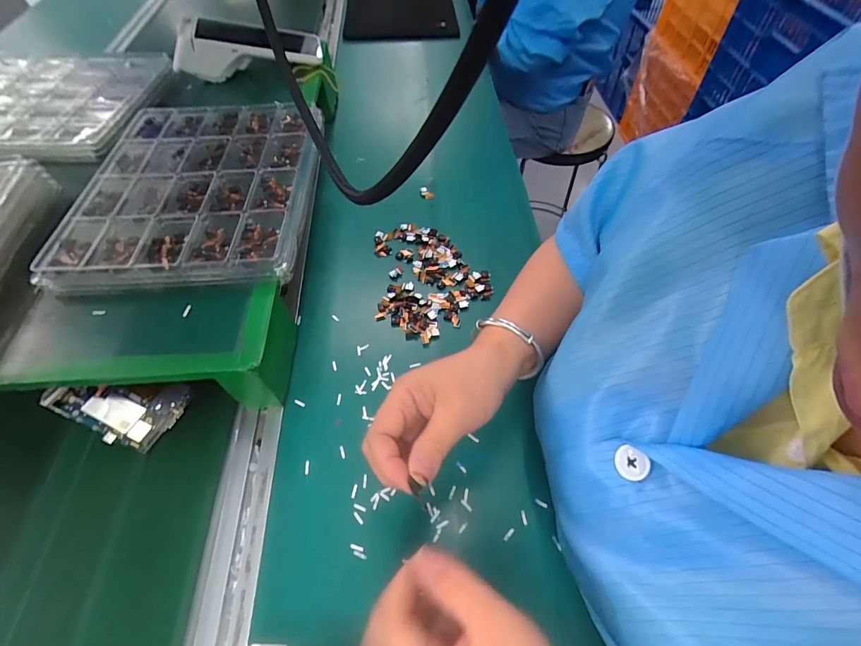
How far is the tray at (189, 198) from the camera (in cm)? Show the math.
Opposite edges: (34, 257), (300, 244)
Physical span ≈ 29.4 cm
Span in pixels = √((300 - 34)² + (257 - 244)²) = 266 px
Focal length ≈ 410 px
Depth = focal length · physical span / span in pixels = 410 · 29.4 / 266 = 45.3 cm
